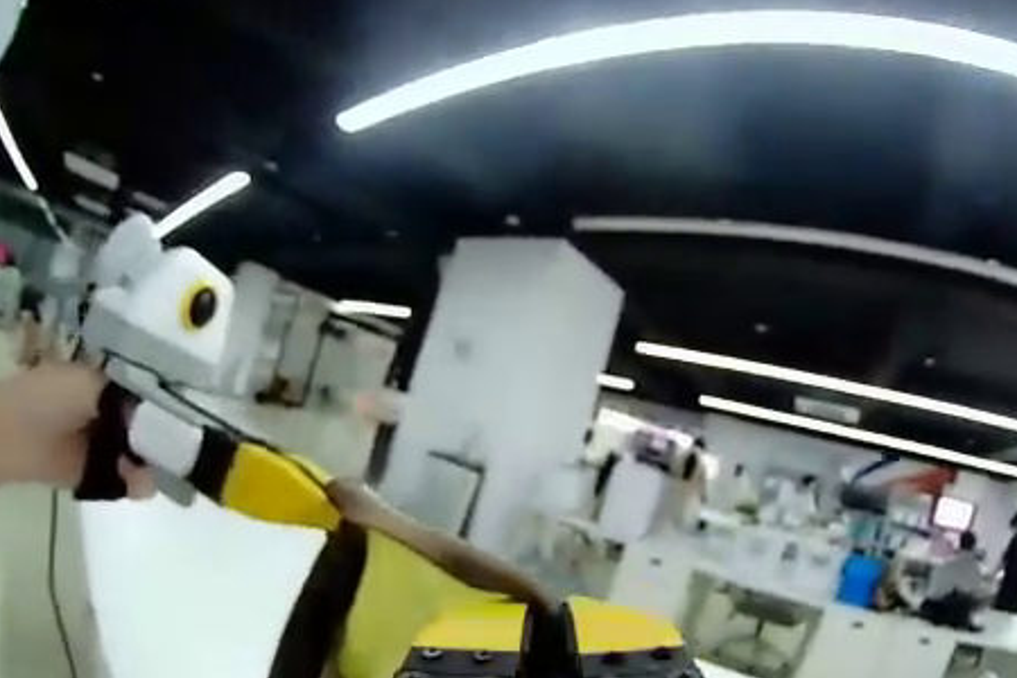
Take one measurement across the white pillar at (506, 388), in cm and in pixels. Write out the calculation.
True span ≈ 146.4 cm
Endpoints: (416, 360), (590, 415)
Span in pixels = √((590 − 416)² + (415 − 360)²) = 182 px
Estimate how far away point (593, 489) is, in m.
3.08
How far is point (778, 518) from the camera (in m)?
5.15
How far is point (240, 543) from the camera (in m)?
0.96
